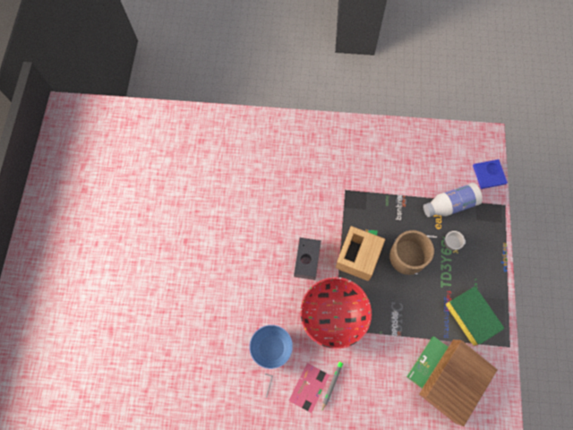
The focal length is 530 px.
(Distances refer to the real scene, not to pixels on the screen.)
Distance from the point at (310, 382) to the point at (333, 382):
1.9 inches
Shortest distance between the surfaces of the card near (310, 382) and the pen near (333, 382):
0.3 inches
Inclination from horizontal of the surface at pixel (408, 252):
0 deg
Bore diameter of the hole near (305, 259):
1.0 inches
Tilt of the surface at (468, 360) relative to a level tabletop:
13 deg
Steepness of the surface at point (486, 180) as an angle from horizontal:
0 deg
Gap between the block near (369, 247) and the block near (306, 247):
1.6 inches
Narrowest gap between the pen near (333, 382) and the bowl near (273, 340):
4.0 inches
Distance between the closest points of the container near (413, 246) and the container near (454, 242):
1.8 inches
